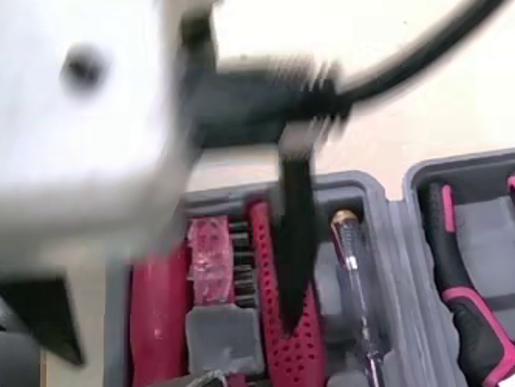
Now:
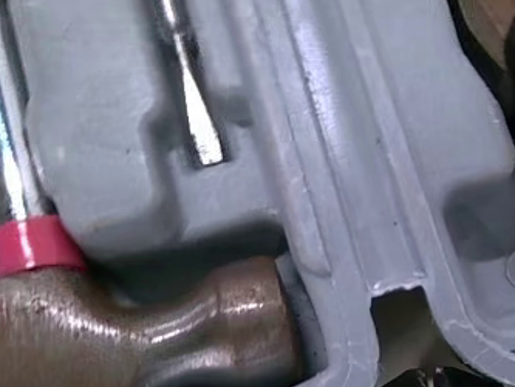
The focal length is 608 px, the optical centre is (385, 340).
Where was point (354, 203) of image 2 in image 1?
out of view
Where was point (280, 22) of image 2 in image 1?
out of view
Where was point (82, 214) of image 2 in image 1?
out of view
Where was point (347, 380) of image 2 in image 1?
out of view
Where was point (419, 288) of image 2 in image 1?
out of view
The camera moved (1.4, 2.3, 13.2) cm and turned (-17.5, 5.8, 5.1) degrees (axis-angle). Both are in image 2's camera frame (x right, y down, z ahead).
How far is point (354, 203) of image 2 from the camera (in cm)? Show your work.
Same point in image 1: out of view, so can't triangulate
Depth by eye ≈ 8.6 cm
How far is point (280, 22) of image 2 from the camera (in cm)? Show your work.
Same point in image 1: out of view, so can't triangulate
Depth by eye ≈ 9.2 cm
